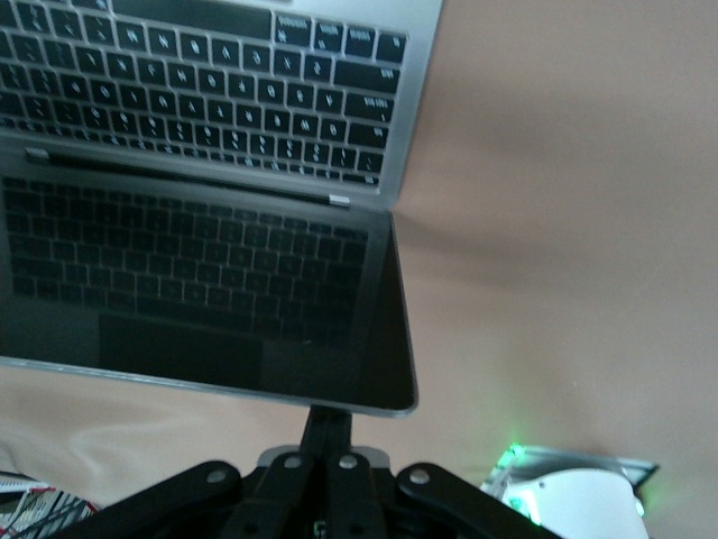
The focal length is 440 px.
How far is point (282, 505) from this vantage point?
9.2 cm

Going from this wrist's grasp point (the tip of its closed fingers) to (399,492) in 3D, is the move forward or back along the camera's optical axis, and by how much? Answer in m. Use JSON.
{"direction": "back", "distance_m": 0.057}

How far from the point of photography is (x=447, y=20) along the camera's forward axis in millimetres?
259

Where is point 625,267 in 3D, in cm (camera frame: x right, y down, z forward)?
(22.1, -0.3, 36.2)

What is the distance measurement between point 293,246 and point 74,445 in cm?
50.4

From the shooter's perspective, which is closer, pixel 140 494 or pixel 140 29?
pixel 140 494

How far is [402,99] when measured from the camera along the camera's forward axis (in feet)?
0.919

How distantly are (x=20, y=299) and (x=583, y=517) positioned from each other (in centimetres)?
58.3

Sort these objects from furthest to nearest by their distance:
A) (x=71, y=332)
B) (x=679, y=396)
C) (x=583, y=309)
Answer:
(x=679, y=396)
(x=583, y=309)
(x=71, y=332)

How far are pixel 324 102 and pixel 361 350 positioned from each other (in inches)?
7.10

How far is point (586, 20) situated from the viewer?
0.842ft

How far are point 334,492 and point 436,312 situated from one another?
0.306m

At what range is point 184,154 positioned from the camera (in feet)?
1.008

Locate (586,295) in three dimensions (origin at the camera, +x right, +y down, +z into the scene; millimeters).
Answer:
(198, 22, 381)

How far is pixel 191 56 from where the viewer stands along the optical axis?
26.8 cm

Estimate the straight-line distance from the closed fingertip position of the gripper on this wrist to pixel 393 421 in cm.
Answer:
35.9

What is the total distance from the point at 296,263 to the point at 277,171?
0.106 m

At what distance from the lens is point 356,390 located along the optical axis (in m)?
0.154

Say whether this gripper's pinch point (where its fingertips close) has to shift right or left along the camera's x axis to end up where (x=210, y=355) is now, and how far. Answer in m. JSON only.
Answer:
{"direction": "left", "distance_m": 0.046}

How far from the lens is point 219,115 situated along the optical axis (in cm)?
29.0

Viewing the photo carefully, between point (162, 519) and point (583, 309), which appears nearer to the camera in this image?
point (162, 519)

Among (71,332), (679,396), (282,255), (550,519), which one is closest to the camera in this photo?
(71,332)

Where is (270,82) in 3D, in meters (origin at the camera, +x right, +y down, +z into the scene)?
(-0.058, -0.120, 0.276)

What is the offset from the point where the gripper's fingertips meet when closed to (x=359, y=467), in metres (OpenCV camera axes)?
(0.010, -0.008, -0.050)

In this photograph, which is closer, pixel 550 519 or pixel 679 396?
pixel 679 396

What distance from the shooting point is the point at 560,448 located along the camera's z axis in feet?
1.712

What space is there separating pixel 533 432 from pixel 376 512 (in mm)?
479
